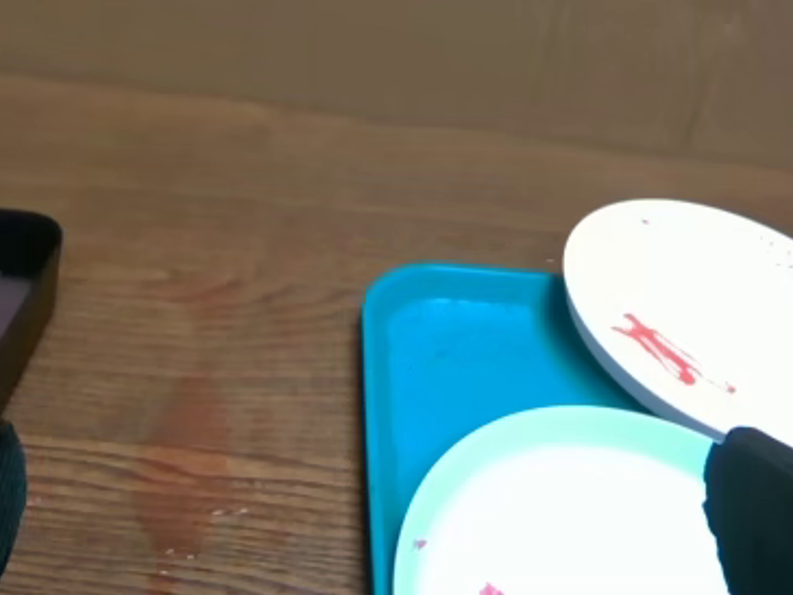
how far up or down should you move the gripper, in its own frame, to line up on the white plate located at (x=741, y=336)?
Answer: You'd move 16.8 centimeters down.
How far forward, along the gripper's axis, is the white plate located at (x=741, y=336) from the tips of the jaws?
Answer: 25.6 centimeters in the pointing direction.
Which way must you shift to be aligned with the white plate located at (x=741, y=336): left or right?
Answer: It's right for the white plate located at (x=741, y=336).
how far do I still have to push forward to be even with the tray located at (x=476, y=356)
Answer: Estimated 22.1 centimeters.
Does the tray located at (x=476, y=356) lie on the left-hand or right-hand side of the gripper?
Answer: Pretty sure it's right.
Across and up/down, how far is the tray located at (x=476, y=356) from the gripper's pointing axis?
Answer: Move 5.5 centimeters right and 15.4 centimeters down.
